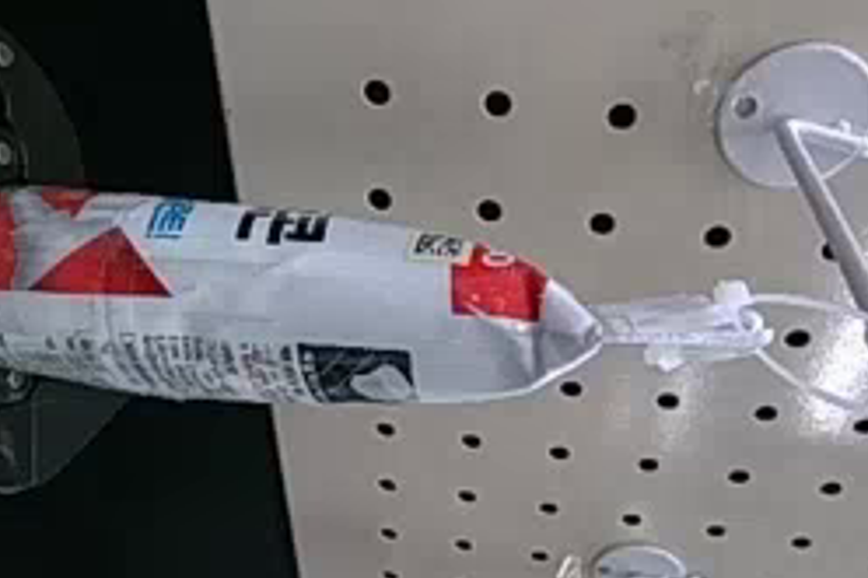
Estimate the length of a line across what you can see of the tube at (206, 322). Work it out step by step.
True span ≈ 2.6 cm
Endpoints: (199, 397), (217, 205)
Span in the image = √((217 − 199)² + (397 − 205)²) = 193 px
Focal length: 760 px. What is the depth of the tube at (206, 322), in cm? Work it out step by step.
Depth = focal length × true span / span in the image = 760 × 2.6 / 193 = 10.2 cm
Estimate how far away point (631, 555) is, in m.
0.274
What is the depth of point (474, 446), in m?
0.254
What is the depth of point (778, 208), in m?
0.185
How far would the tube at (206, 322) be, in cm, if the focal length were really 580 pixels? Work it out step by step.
Depth = focal length × true span / span in the image = 580 × 2.6 / 193 = 7.8 cm
